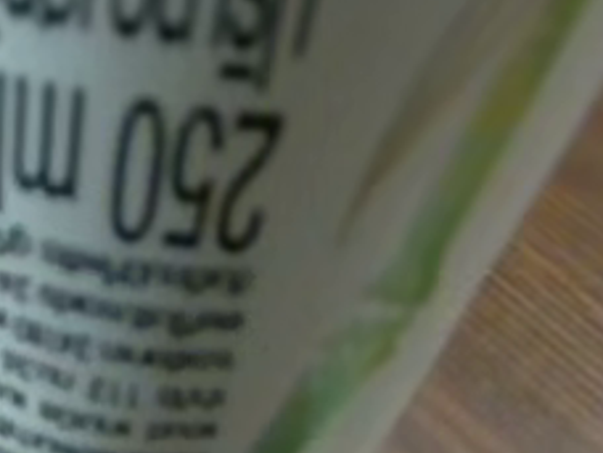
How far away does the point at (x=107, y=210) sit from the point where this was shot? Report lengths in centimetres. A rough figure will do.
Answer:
Around 5 centimetres
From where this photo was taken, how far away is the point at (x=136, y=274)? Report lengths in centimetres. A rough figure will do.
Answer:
Around 5 centimetres
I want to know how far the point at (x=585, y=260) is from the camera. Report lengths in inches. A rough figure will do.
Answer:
Around 7 inches
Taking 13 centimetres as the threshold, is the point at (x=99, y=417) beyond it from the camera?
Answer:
No
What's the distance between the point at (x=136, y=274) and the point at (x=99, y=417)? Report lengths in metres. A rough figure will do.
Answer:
Around 0.01 metres
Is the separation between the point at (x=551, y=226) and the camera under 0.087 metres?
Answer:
No
